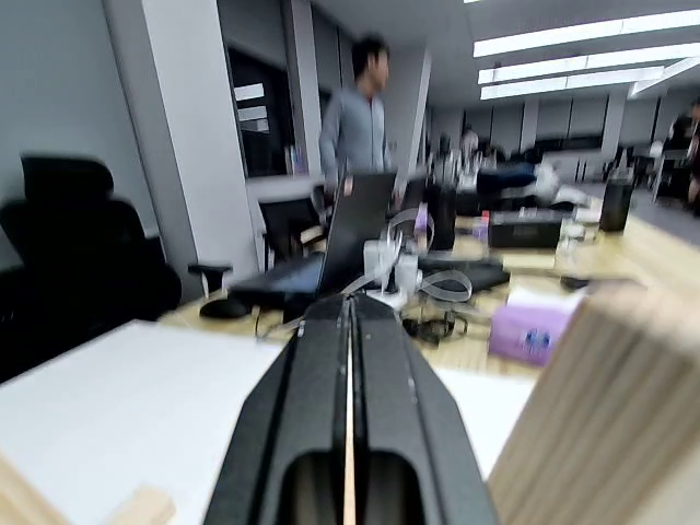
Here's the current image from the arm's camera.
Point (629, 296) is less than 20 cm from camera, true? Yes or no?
yes
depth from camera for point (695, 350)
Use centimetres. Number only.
6.9
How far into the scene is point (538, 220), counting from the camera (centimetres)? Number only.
98.6
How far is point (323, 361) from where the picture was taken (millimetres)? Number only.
69
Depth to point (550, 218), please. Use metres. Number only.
0.982
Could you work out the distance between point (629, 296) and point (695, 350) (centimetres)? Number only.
2.0
